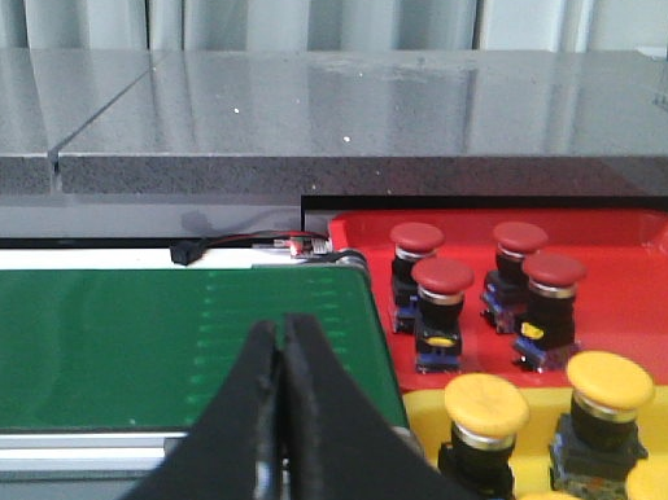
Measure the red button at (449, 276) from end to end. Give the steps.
True size ≈ 3.7 cm
Edge pixels: (413, 276), (472, 276)
Apparent size = 472 - 413 = 59 px
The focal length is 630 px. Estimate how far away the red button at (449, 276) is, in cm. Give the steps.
Depth = focal length × true size / apparent size = 630 × 3.7 / 59 = 39.5 cm
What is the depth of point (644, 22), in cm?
110.9
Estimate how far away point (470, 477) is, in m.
0.29
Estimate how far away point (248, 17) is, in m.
1.17
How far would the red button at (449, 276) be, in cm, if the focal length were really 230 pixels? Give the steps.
Depth = focal length × true size / apparent size = 230 × 3.7 / 59 = 14.4 cm
